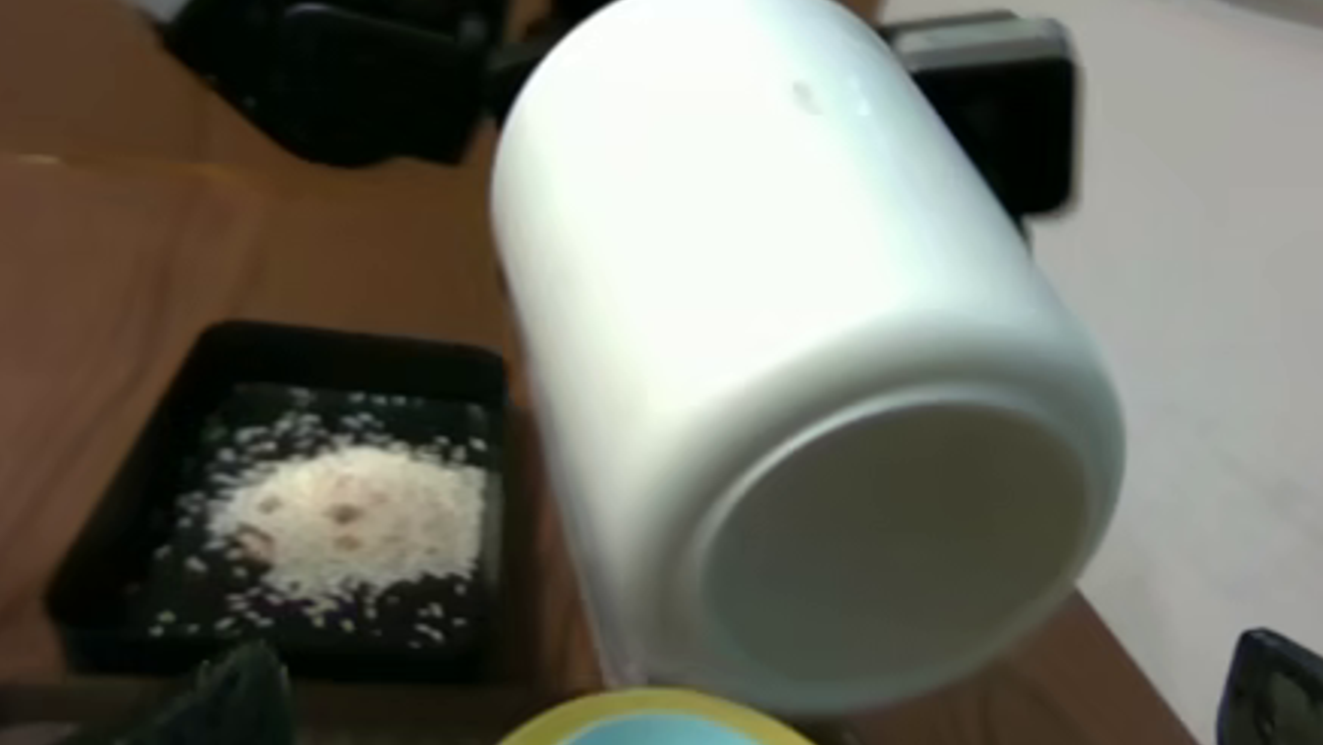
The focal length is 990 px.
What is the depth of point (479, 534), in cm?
55.7
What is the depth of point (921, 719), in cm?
52.8
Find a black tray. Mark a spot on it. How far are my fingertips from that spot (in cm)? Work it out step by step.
Where the fingertips would meet: at (733, 725), depth ≈ 9.5 cm
Black tray: at (134, 601), depth ≈ 45.8 cm
Forward = object depth - fingertip depth = 45.8 - 9.5 = 36.3 cm
Right of the fingertips ≈ -28.2 cm
Down from the fingertips ≈ 7.6 cm
Straight-line distance = sqrt(forward^2 + right^2 + down^2) = sqrt(36.3^2 + (-28.2)^2 + 7.6^2) = 46.6 cm
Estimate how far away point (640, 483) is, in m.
0.09
